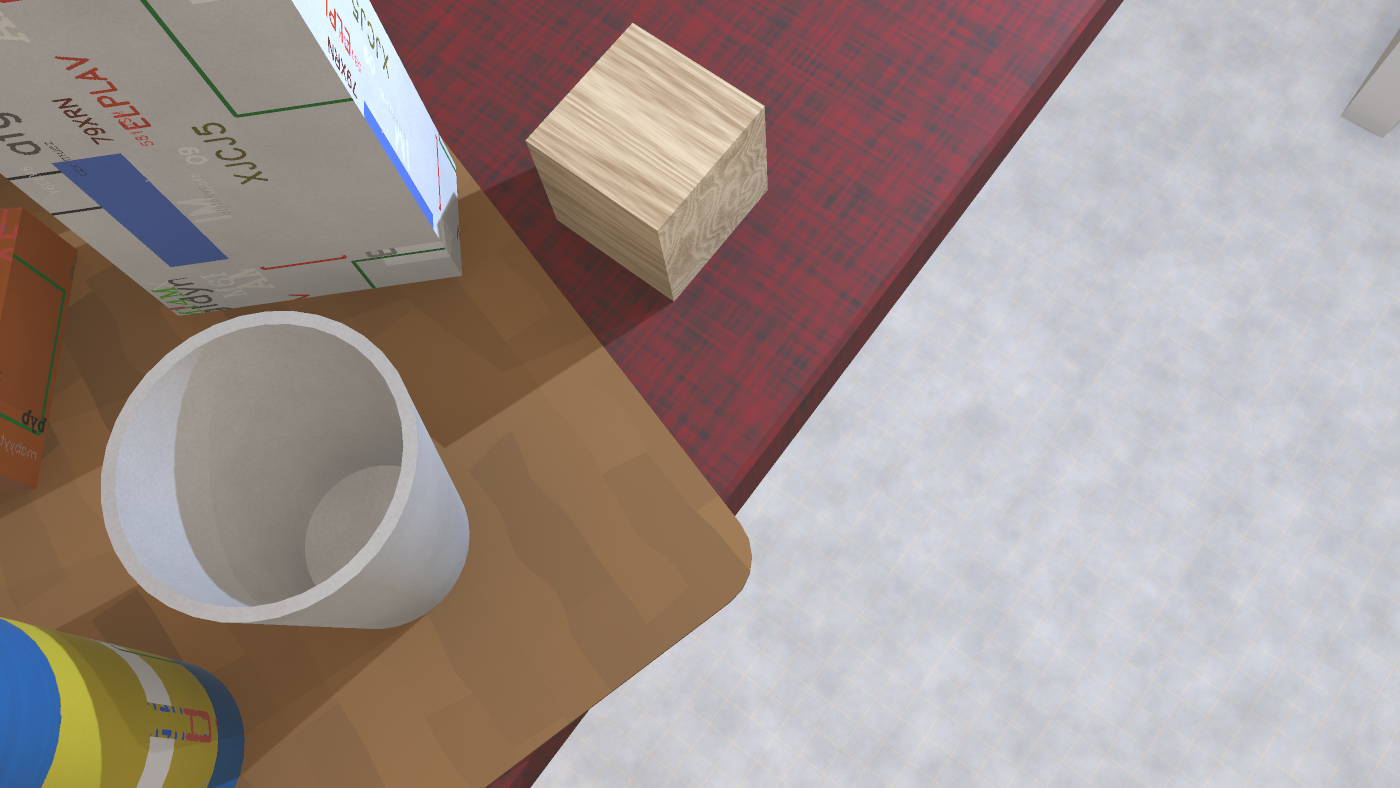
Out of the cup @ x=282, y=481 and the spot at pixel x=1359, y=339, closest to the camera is the cup @ x=282, y=481.
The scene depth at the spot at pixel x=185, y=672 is 28.8 cm.
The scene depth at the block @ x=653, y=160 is 29.8 cm.
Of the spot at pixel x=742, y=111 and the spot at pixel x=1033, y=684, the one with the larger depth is the spot at pixel x=1033, y=684.
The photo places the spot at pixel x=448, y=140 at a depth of 35.5 cm.
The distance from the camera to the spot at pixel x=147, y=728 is 25.4 cm.
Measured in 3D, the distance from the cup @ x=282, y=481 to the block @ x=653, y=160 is 12.3 cm.
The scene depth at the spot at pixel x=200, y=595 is 24.0 cm.
